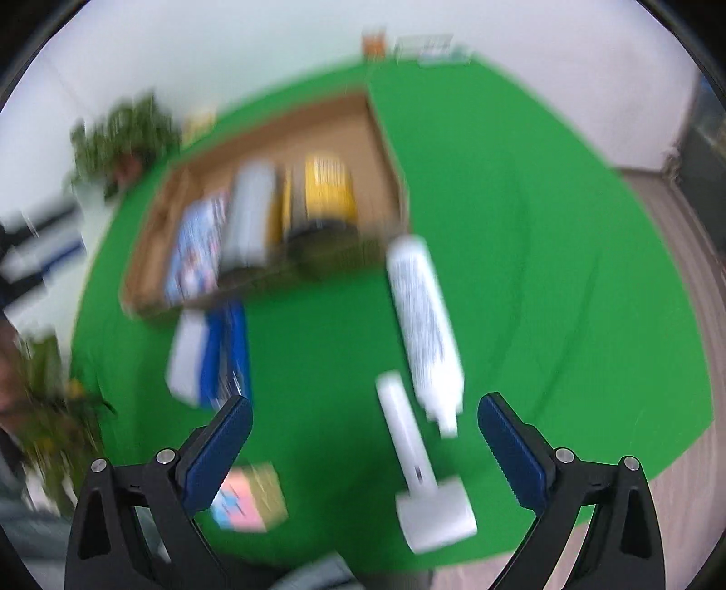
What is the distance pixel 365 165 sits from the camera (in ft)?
1.273

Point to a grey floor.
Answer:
[700,261]

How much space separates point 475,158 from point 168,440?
0.639m

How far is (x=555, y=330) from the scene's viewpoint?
0.806 ft

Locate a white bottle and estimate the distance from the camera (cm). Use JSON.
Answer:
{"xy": [424, 322], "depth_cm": 25.9}

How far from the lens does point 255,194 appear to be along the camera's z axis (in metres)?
0.339

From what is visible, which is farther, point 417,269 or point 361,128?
point 361,128

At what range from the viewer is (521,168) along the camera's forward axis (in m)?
0.333

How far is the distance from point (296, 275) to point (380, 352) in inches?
5.18

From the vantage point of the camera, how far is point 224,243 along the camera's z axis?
0.321 metres

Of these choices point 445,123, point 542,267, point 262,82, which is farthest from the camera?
point 262,82

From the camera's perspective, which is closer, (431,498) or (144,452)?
(431,498)

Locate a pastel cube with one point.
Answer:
[247,497]

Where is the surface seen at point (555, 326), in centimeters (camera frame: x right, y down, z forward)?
(21.2, 2.2, 24.7)

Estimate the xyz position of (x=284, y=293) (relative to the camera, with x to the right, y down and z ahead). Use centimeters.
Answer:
(-9.8, -1.5, 34.6)

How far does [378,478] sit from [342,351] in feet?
0.468

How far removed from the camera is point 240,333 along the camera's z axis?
33.4cm

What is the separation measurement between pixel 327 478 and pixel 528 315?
10.88 inches

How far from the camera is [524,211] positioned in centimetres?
30.6

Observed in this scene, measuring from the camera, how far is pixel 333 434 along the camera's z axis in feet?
0.878
